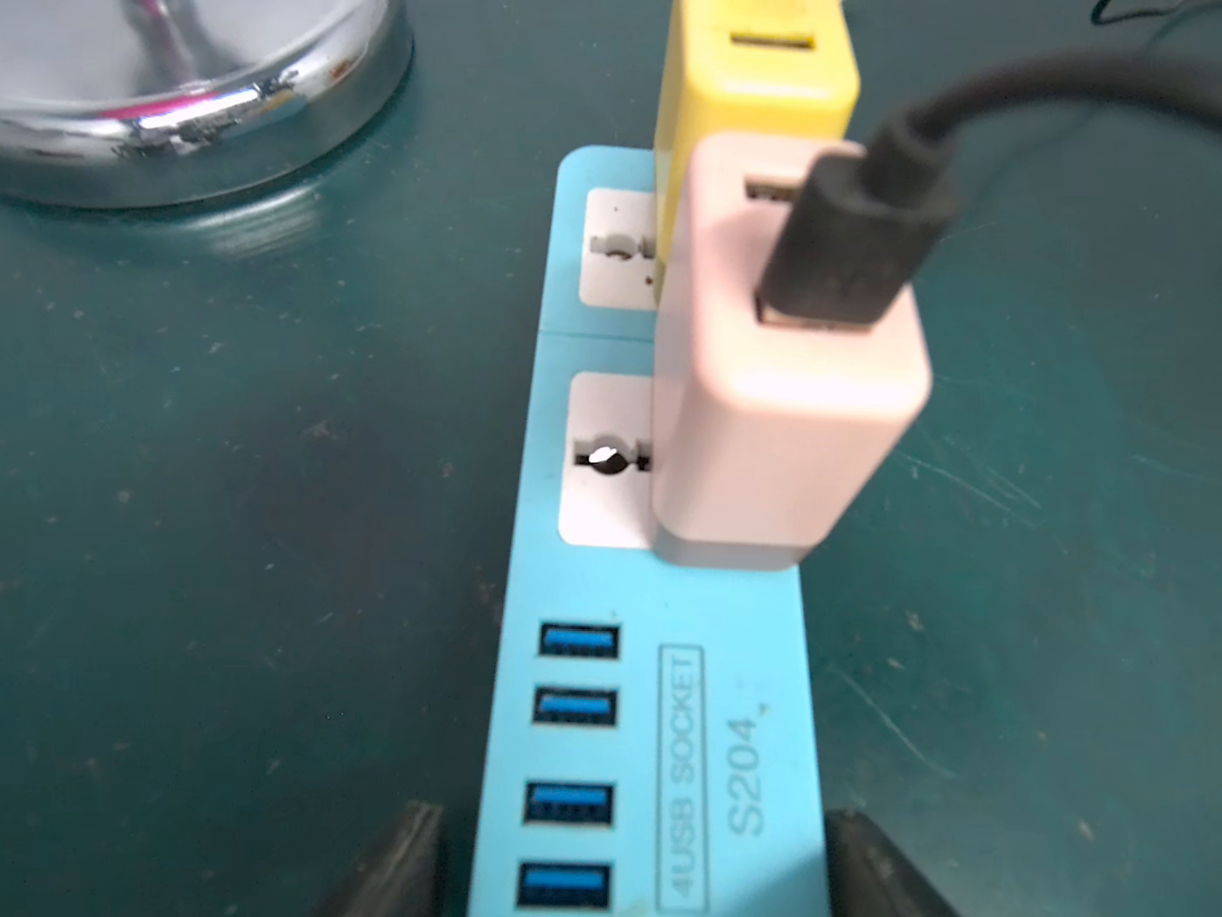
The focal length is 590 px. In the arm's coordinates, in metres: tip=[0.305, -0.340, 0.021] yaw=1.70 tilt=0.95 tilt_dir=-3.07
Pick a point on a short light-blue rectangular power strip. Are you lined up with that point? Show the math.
Short light-blue rectangular power strip: at (652, 887)
Where the gripper would land, going straight down: (636, 846)
Offset right in the picture ≈ 0.000 m
Offset up in the picture ≈ -0.004 m
Picture right, in the arm's axes = (cos(yaw), sin(yaw)) = (cos(1.70), sin(1.70)) = (-0.129, 0.992)
Picture up, in the arm's axes = (-sin(yaw), cos(yaw)) = (-0.992, -0.129)
Move = offset right × picture right + offset up × picture up = 0.000 × (-0.129, 0.992) + (-0.004) × (-0.992, -0.129) = (0.004, 0.001) m
Goal = tip + move = (0.305, -0.340) + (0.004, 0.001) = (0.309, -0.339) m
Distance to move = √(0.004² + 0.001²) = 0.004 m
Lined up (within 0.02 m)? 0.004 < 0.02, so yes
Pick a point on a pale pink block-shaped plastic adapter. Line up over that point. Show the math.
Pale pink block-shaped plastic adapter: at (785, 409)
Where the gripper would land, going straight down: (636, 846)
Offset right in the picture ≈ 0.011 m
Offset up in the picture ≈ 0.039 m
Picture right, in the arm's axes = (cos(yaw), sin(yaw)) = (cos(1.70), sin(1.70)) = (-0.129, 0.992)
Picture up, in the arm's axes = (-sin(yaw), cos(yaw)) = (-0.992, -0.129)
Move = offset right × picture right + offset up × picture up = 0.011 × (-0.129, 0.992) + 0.039 × (-0.992, -0.129) = (-0.040, 0.006) m
Goal = tip + move = (0.305, -0.340) + (-0.040, 0.006) = (0.265, -0.334) m
Distance to move = √((-0.040)² + 0.006²) = 0.040 m
Lined up before moving (within 0.02 m)? 0.040 ≥ 0.02, so no
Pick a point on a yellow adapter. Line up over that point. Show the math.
Yellow adapter: at (762, 71)
Where the gripper would land, going straight down: (636, 846)
Offset right in the picture ≈ 0.013 m
Offset up in the picture ≈ 0.092 m
Picture right, in the arm's axes = (cos(yaw), sin(yaw)) = (cos(1.70), sin(1.70)) = (-0.129, 0.992)
Picture up, in the arm's axes = (-sin(yaw), cos(yaw)) = (-0.992, -0.129)
Move = offset right × picture right + offset up × picture up = 0.013 × (-0.129, 0.992) + 0.092 × (-0.992, -0.129) = (-0.093, 0.001) m
Goal = tip + move = (0.305, -0.340) + (-0.093, 0.001) = (0.212, -0.339) m
Distance to move = √((-0.093)² + 0.001²) = 0.093 m
Lined up before moving (within 0.02 m)? 0.093 ≥ 0.02, so no
